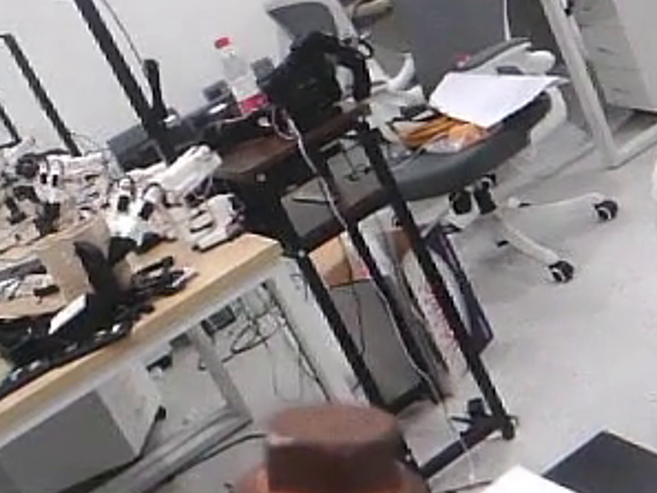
**Which of the two, the point at [18, 182] or the point at [308, 233], is further from the camera? Tell me briefly.**
The point at [18, 182], I'd say.

**Estimate depth: the point at [589, 399]. Tell me briefly.**
Looks like 245 centimetres.

**how far away is the point at [485, 328] from the point at [589, 399]
Tell me briefly.**
About 51 centimetres apart.

**I'd like the distance from the camera to the point at [567, 476]. Tell me briefly.**
Close to 93 centimetres.

**distance from camera to the point at [485, 328]? Tell me briefly.**
It's roughly 292 centimetres from the lens.

**depth check: the point at [366, 242] vs the point at [87, 401], which is farther
Tell me briefly.**
Probably the point at [87, 401].

